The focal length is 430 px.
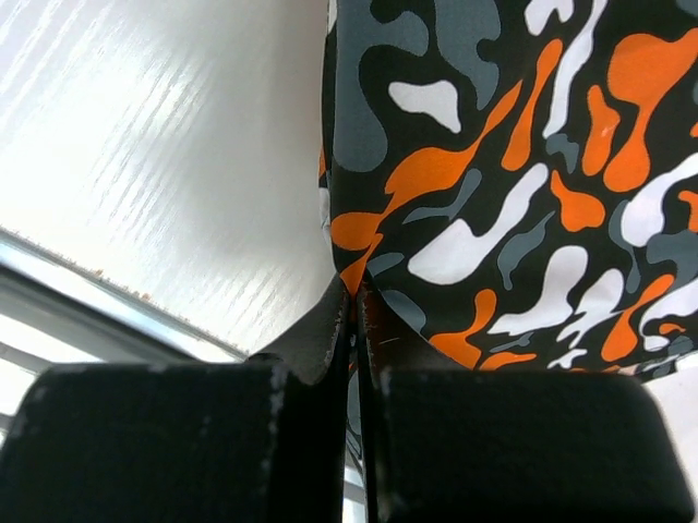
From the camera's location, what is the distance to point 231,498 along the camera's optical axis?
0.119 feet

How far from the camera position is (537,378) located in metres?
0.036

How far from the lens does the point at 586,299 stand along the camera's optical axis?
23.1 centimetres

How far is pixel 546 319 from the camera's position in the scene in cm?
22.8

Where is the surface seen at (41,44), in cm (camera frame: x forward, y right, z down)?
(15.0, -10.3, -7.7)

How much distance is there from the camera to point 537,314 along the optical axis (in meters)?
0.225

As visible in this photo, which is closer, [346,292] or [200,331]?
[346,292]

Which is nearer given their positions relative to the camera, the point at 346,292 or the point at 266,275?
the point at 346,292

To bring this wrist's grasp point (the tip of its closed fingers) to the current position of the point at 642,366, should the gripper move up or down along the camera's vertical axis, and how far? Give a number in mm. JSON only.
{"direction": "down", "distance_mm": 43}

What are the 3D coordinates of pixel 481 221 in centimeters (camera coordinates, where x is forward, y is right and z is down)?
(19.4, 6.2, -2.1)

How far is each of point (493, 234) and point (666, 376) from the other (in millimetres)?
174

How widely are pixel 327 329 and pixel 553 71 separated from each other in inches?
5.69

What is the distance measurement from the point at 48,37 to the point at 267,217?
0.316ft

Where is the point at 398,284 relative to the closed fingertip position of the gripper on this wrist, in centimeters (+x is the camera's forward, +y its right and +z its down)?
(4.4, 2.5, -0.9)

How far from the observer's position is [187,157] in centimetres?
17.3

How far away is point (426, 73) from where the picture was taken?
156 millimetres

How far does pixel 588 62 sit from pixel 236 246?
16.7cm

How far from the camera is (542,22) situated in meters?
0.160

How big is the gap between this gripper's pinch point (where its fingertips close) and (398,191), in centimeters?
5.6

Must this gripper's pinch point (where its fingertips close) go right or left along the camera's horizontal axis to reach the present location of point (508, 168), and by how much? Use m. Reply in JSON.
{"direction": "right", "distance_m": 0.073}

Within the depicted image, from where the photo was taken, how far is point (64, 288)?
0.176 m

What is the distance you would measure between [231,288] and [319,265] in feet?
0.131

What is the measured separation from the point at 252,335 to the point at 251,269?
32 mm

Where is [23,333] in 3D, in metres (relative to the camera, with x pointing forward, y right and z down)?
(0.173, -0.126, 0.026)
